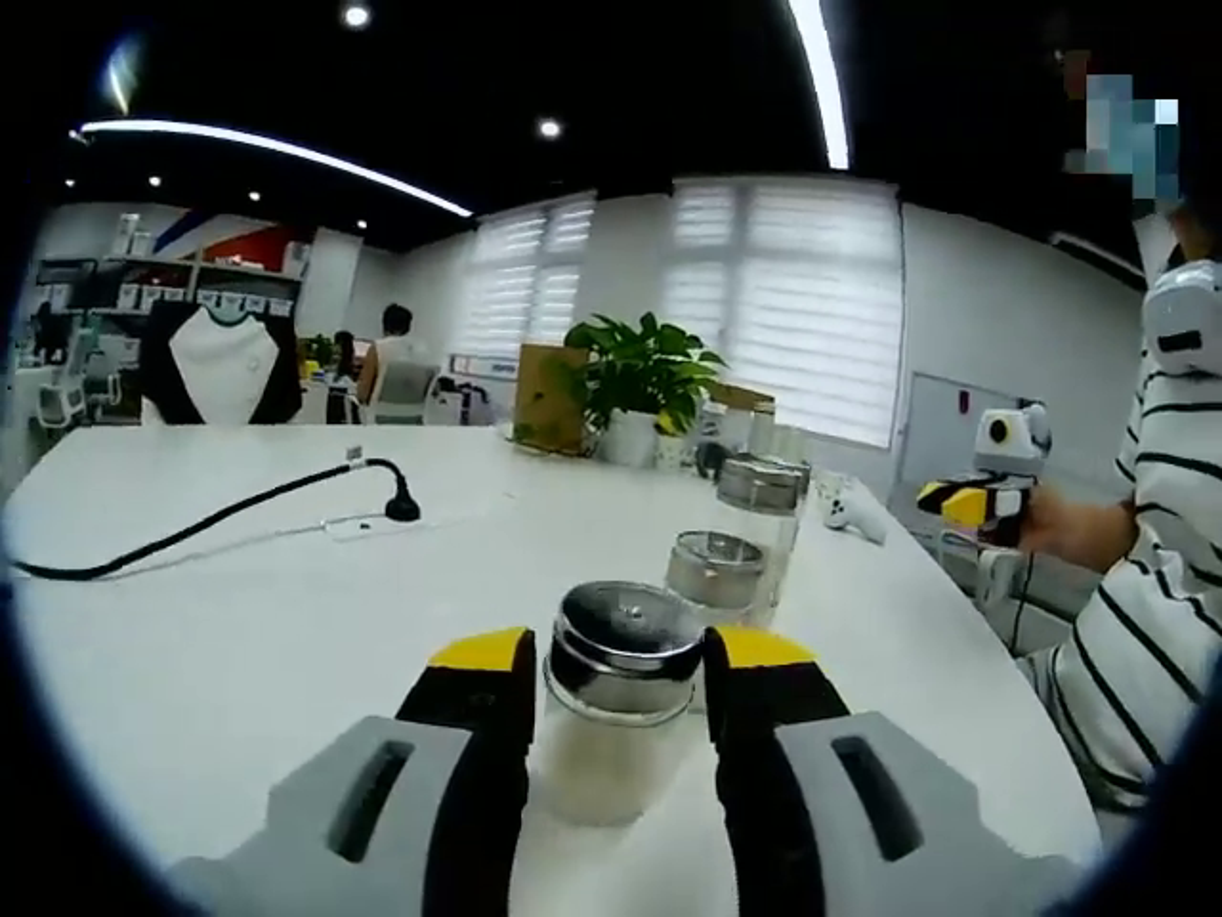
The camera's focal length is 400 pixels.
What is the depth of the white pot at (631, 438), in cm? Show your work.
Physical size: about 11.8 cm
Opposite edges: (603, 434), (654, 443)
Apparent size = sqrt((654 - 603)^2 + (443 - 434)^2) = 52 px
Distance from the camera = focal length * physical size / apparent size = 400 * 11.8 / 52 = 90.8 cm
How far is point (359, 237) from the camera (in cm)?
369.7
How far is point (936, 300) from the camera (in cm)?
176.0
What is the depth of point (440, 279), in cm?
399.1
